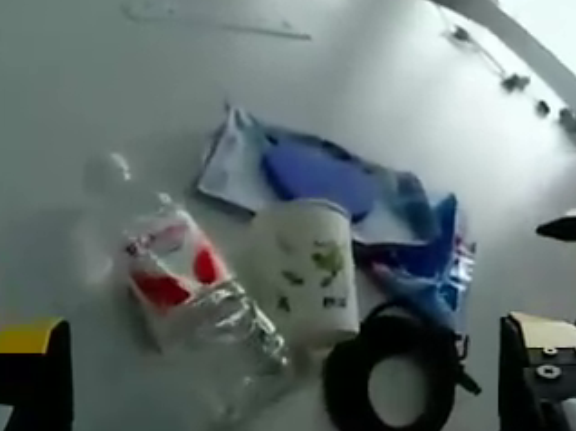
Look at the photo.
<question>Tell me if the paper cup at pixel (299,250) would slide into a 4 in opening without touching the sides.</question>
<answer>Yes.</answer>
